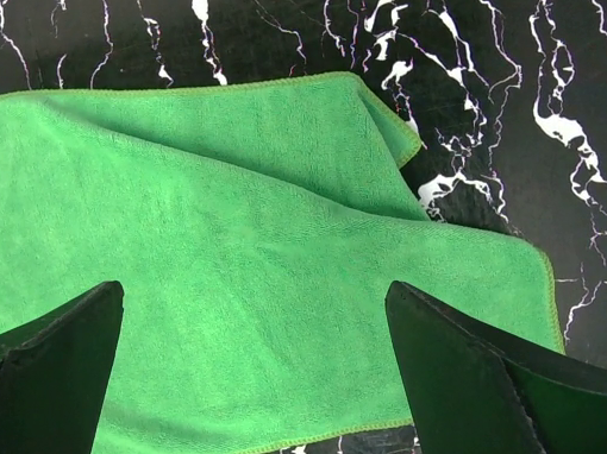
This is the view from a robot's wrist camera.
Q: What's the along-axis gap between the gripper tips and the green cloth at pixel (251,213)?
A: approximately 13.5 cm
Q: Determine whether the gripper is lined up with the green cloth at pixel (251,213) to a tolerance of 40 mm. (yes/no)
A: no
